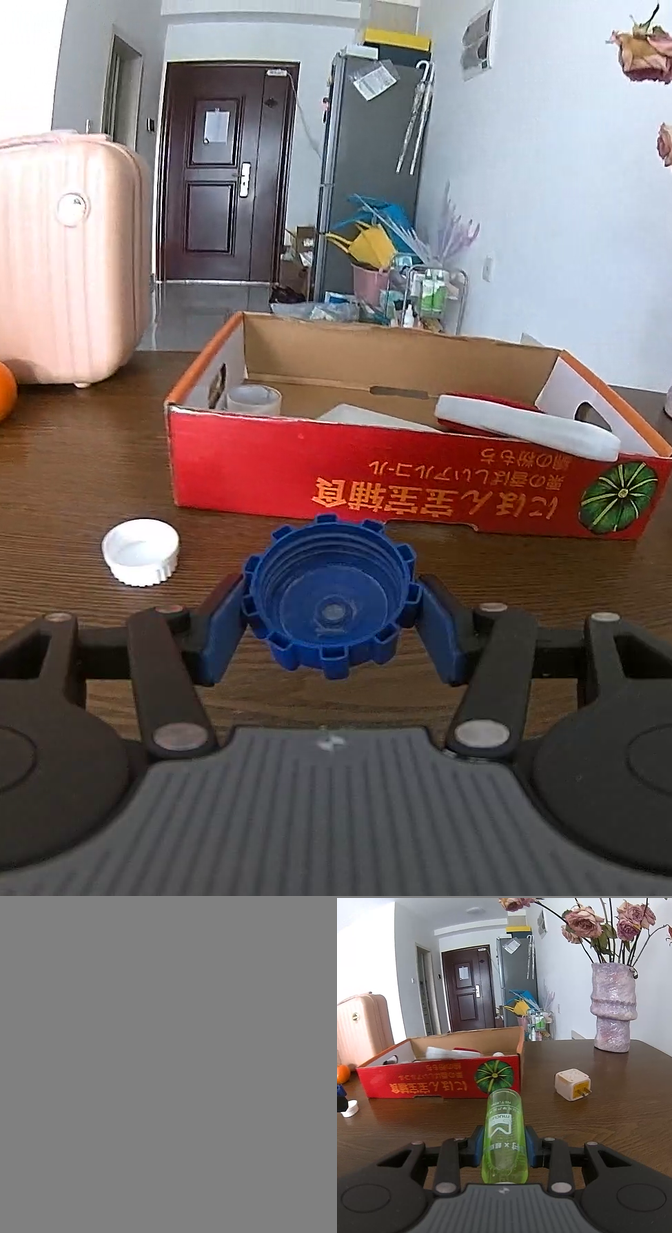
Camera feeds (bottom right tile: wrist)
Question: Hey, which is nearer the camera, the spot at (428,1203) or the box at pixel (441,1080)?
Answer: the spot at (428,1203)

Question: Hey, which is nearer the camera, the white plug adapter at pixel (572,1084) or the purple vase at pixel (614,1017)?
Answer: the white plug adapter

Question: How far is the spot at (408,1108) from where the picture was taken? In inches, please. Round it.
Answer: 12 inches

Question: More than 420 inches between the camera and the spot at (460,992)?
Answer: no

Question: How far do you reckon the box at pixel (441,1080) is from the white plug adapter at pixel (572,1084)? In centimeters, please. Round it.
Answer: 20 centimeters

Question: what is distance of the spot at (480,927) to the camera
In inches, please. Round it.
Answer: 145 inches

